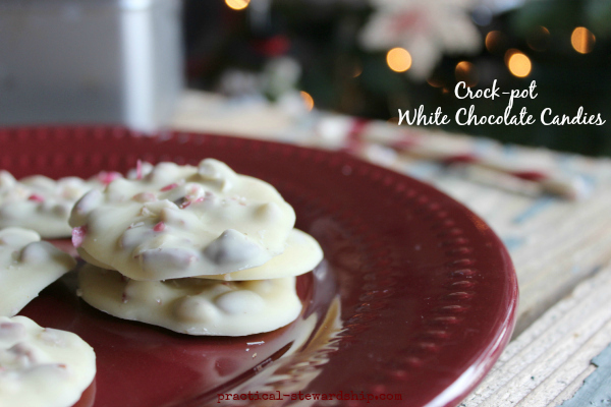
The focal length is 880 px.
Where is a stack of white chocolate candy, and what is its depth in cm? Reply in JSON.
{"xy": [193, 250], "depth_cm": 22.3}
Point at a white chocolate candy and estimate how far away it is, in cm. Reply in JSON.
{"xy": [274, 268], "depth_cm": 23.6}
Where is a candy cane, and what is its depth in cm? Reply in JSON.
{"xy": [446, 157], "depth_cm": 41.3}
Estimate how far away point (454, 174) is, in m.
0.404
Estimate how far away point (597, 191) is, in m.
0.379
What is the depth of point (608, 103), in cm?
58.7
